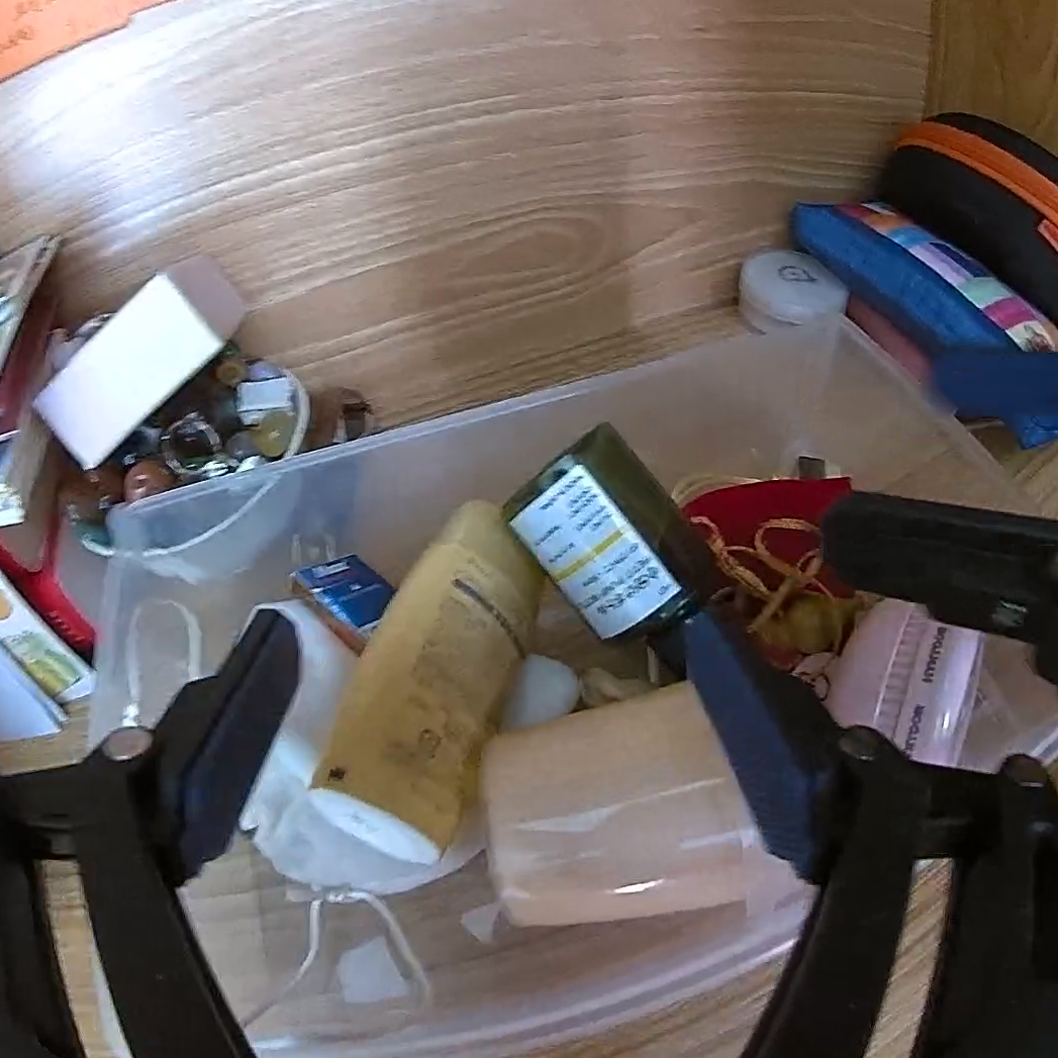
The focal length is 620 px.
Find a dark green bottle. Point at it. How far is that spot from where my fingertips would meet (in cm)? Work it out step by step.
Where the fingertips would meet: at (495, 618), depth ≈ 13.1 cm
Dark green bottle: at (595, 515), depth ≈ 15.5 cm
Ahead = object depth - fingertip depth = 15.5 - 13.1 = 2.4 cm
Right of the fingertips ≈ 2.5 cm
Down from the fingertips ≈ -2.0 cm
Distance = √(ahead² + right² + down²) = √(2.4² + 2.5² + (-2.0)²) = 4.0 cm
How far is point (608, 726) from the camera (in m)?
0.128
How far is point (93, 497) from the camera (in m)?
0.196
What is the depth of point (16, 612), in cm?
16.4
